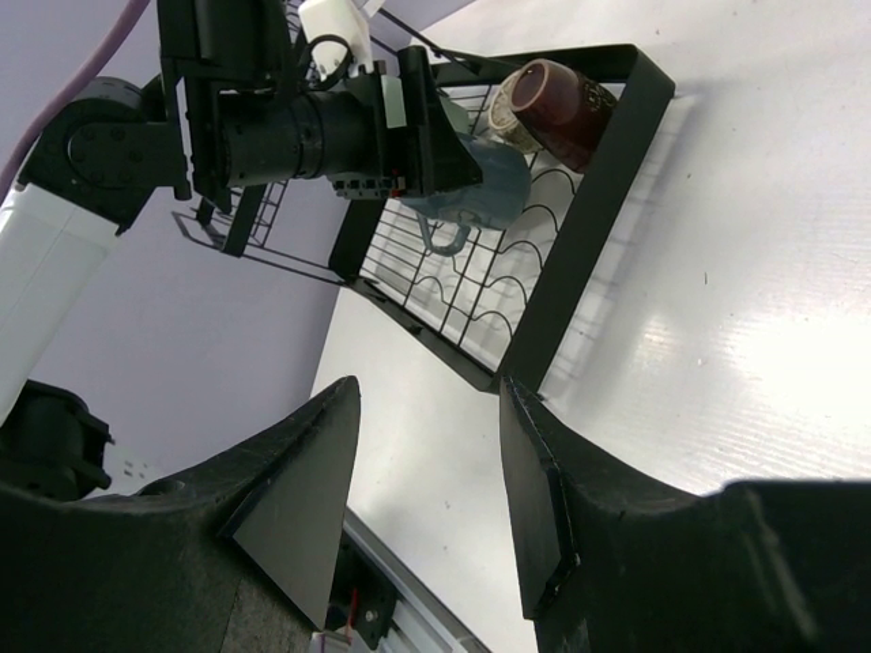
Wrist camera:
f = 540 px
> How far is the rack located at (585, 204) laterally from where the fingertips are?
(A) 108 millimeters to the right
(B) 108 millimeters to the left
(A)
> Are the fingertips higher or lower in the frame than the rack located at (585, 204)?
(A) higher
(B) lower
(B)
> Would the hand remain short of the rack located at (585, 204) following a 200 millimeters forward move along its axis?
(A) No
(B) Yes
(B)
